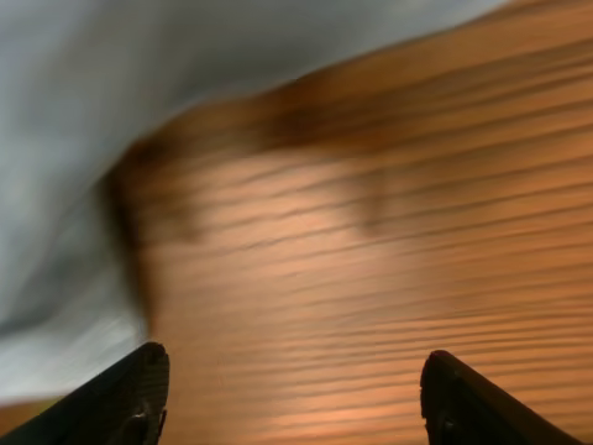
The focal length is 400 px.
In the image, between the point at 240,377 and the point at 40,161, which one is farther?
the point at 240,377

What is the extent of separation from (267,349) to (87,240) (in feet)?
0.220

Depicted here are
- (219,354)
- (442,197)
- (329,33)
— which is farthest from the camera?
(219,354)

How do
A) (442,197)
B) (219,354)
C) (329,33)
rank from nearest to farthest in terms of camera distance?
(329,33) → (442,197) → (219,354)

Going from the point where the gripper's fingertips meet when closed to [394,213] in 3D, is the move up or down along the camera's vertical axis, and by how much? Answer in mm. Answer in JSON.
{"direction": "up", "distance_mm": 37}

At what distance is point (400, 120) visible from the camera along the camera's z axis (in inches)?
3.94

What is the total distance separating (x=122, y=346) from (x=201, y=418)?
4.8 centimetres

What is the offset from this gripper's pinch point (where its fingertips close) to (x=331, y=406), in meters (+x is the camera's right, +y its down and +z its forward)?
(0.014, 0.037, 0.060)

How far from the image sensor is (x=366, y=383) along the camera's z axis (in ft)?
0.490

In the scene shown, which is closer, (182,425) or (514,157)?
(514,157)

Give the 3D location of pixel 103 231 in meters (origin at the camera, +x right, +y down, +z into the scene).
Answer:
(-0.053, 0.003, 0.111)

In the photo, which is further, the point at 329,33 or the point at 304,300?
the point at 304,300

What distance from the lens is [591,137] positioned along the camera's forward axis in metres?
0.105

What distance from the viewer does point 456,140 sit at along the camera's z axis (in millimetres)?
103

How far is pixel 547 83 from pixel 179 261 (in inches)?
4.25

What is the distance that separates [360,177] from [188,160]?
45 mm

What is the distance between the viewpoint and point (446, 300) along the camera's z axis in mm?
131

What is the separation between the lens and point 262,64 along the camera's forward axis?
9.2 cm

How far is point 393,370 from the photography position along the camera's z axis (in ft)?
0.480

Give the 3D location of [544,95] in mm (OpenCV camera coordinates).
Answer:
(61, -31, 99)

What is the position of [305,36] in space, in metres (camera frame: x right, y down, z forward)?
(0.002, -0.041, 0.089)

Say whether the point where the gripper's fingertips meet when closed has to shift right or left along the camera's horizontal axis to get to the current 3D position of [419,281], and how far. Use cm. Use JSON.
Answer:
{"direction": "right", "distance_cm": 3.9}

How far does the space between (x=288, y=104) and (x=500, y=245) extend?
0.077 metres

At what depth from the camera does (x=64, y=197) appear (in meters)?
0.105

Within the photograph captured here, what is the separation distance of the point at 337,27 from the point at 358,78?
0.012 metres

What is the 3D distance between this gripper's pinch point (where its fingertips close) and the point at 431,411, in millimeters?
33

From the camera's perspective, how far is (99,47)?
0.088 m
